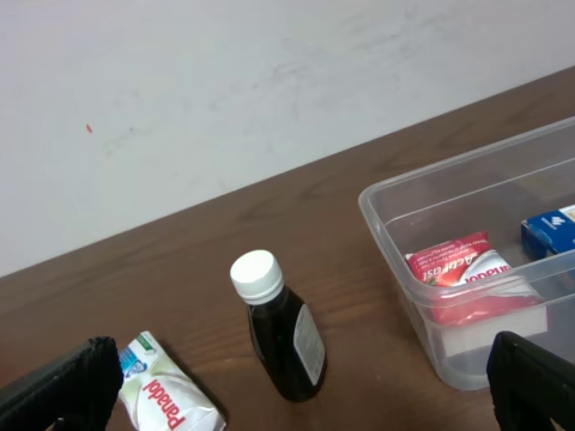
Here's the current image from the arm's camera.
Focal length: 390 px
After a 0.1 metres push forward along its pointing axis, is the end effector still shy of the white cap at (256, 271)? yes
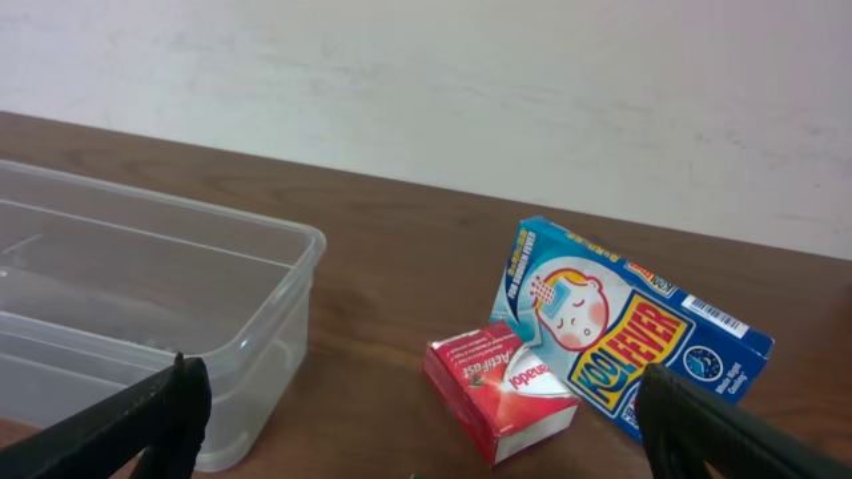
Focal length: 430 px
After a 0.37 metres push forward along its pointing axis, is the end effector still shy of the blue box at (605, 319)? no
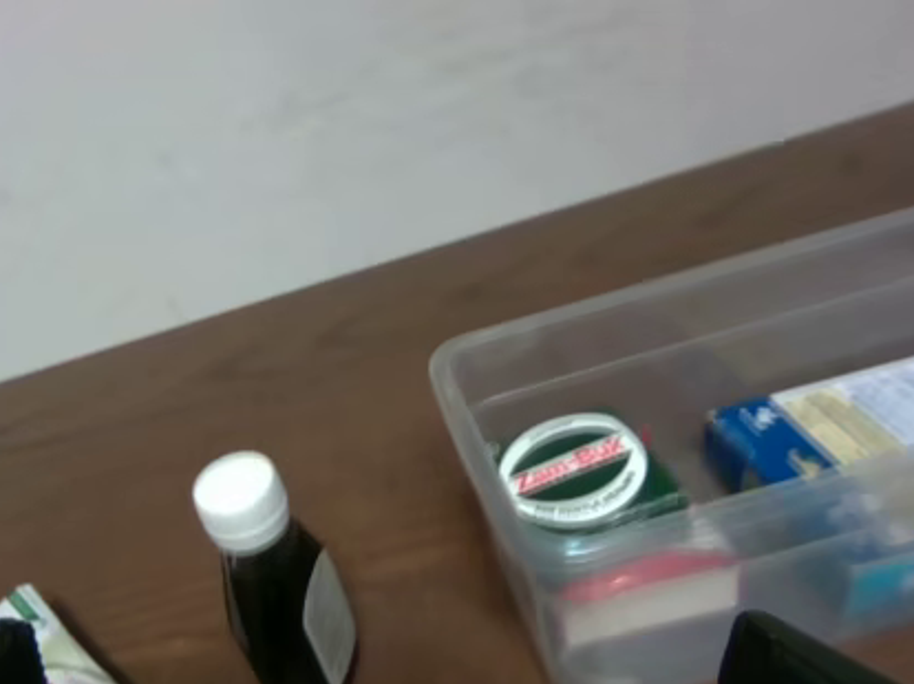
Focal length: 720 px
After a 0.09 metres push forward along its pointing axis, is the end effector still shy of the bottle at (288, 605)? yes
